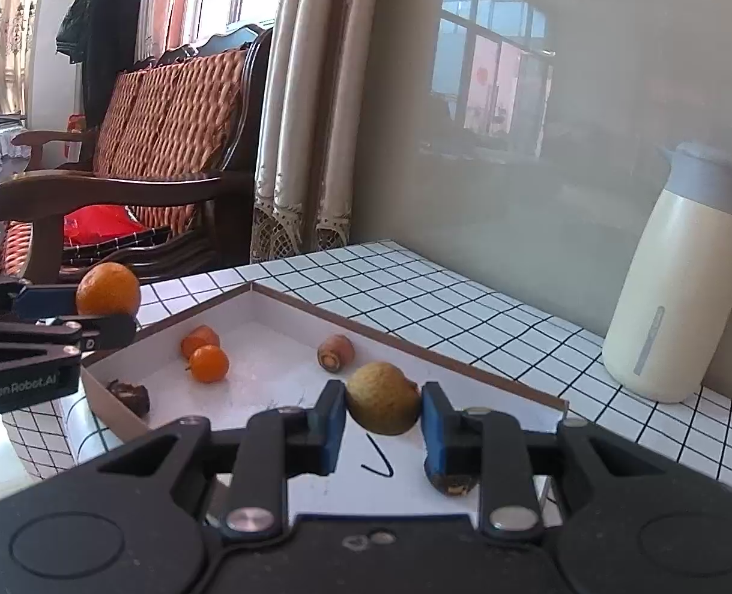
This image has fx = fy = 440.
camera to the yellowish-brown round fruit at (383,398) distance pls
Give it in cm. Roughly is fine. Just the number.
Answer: 13
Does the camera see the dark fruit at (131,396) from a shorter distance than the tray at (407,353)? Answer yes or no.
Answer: Yes.
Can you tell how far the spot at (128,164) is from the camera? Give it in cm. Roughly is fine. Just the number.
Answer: 137
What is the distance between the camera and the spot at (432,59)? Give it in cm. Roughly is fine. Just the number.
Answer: 67
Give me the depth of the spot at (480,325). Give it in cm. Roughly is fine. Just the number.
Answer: 54
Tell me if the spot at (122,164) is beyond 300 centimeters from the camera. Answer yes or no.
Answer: No.
